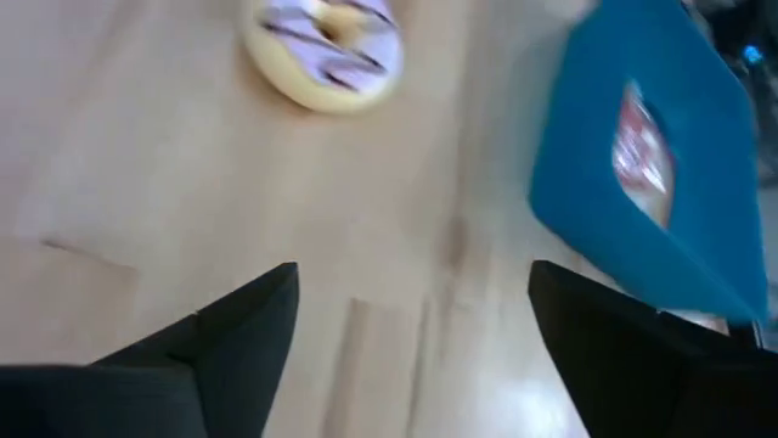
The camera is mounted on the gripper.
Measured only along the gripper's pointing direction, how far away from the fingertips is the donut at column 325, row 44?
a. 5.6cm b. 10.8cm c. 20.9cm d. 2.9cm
b
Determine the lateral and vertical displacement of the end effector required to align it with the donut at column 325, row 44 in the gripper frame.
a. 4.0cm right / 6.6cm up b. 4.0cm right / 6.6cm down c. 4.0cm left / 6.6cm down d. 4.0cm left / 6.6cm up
d
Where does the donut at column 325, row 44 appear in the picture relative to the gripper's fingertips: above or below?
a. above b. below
a
